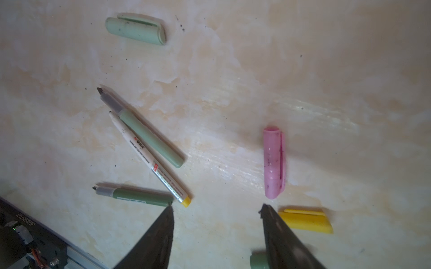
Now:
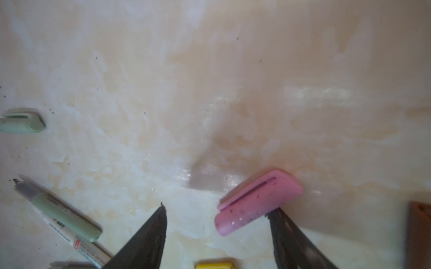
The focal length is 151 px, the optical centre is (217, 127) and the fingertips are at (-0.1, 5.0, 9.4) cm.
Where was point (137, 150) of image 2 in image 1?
[271, 90]
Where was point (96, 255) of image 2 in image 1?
[172, 182]
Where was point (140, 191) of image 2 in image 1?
[253, 130]
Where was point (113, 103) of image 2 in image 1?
[267, 37]
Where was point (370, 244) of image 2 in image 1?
out of view
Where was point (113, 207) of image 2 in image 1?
[211, 140]
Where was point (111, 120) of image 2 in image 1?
[256, 54]
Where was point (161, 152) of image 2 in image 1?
[299, 97]
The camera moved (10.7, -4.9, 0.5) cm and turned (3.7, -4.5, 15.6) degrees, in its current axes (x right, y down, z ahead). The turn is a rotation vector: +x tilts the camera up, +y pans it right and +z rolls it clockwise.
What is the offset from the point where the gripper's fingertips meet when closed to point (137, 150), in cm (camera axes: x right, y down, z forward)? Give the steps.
Match in image 1: (271, 90)
Lens distortion: small
Corrected for the turn = (271, 90) rotated by (-3.7, 4.5, -15.6) degrees = (273, 84)
Disparity in x = 273 − 137 = 136 px
Pixels from centre = 273 − 217 = 56 px
Depth = (focal length × move right − pixels from centre × move ahead) / disparity = (151 × 10.7 − 56 × 0.5) / 136 = (1615.7 − 28) / 136 = 1587.7 / 136 = 11.7 cm
Right of the camera = (x − centre x) × depth / focal length = (137 − 217) × 11.7 / 151 = -6.2 cm
Down from the camera = (y − centre y) × depth / focal length = (150 − 127) × 11.7 / 151 = 1.8 cm
Offset = (right, down, depth) − fingertips = (-6.2, 1.8, 11.7) − (-0.1, 5.0, 9.4) = (-6.1, -3.2, 2.3) cm
Would closing now pinch that exact spot? no
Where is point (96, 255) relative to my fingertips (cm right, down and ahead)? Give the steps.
Match in image 1: (172, 182)
Lens distortion: small
Corrected for the turn = (172, 182) rotated by (-3.7, 4.5, -15.6) degrees = (201, 201)
Disparity in x = 201 − 96 = 105 px
Pixels from centre = 201 − 217 = -16 px
Depth = (focal length × move right − pixels from centre × move ahead) / disparity = (151 × 10.7 − (-16) × 0.5) / 105 = (1615.7 − (-8)) / 105 = 1623.7 / 105 = 15.5 cm
Right of the camera ≈ -12.5 cm
Down from the camera ≈ 12.4 cm
Offset = (right, down, depth) − fingertips = (-12.5, 12.4, 15.5) − (-0.1, 5.0, 9.4) = (-12.4, 7.4, 6.1) cm
Would closing now pinch that exact spot? no
